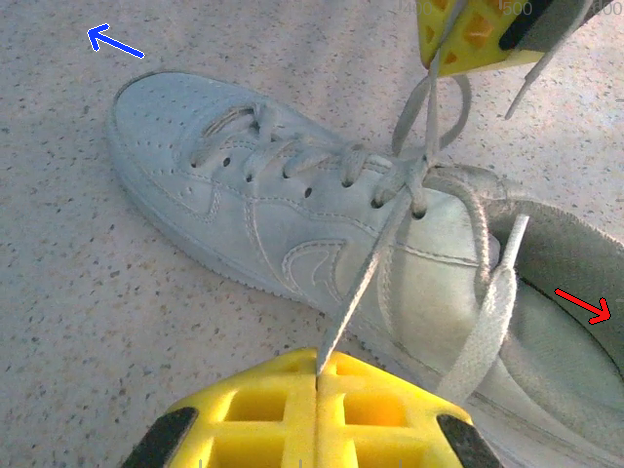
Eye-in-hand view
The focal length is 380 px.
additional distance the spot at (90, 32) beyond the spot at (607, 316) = 6.1 in
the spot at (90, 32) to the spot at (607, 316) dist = 13.8 in
